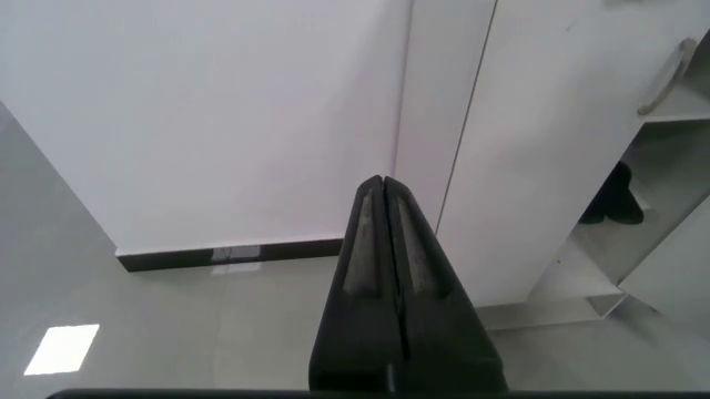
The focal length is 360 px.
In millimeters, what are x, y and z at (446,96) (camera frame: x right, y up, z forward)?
(116, 132, 459)

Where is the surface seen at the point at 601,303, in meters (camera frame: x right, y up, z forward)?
(0.594, -0.243, 0.871)

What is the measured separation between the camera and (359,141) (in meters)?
0.759

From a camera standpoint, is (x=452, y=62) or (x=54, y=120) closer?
(x=452, y=62)

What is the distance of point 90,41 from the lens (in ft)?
1.847

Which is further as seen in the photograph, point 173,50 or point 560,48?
point 173,50

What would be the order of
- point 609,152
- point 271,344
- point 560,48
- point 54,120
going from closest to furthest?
point 560,48 < point 609,152 < point 54,120 < point 271,344

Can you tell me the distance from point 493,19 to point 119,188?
0.774m

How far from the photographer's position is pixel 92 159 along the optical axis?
710 millimetres

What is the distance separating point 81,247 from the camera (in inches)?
40.26

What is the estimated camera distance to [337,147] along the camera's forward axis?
764 mm

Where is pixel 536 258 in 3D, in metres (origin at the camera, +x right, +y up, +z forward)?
(0.330, -0.103, 0.661)

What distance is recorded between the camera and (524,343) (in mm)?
871

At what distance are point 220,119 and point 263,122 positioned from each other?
79 mm

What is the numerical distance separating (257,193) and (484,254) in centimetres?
49.8

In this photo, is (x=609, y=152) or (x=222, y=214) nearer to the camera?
(x=609, y=152)

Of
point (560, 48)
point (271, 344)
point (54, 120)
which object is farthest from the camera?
point (271, 344)

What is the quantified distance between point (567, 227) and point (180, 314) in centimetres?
86.4

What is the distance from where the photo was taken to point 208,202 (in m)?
0.826

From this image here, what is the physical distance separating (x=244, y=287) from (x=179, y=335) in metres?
0.182

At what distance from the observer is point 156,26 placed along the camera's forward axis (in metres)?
0.558

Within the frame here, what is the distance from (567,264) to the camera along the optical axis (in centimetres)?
85.3

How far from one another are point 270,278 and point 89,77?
59.2 centimetres
